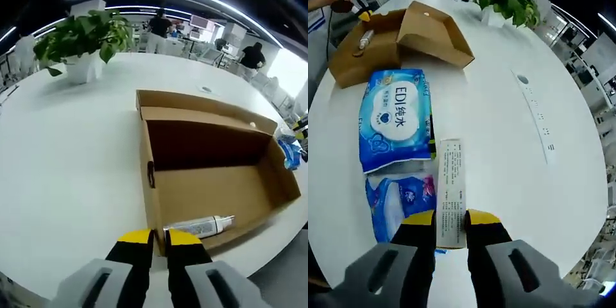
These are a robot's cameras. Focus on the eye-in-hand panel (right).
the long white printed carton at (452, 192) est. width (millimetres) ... 26
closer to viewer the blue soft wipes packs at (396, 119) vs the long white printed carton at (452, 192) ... long white printed carton
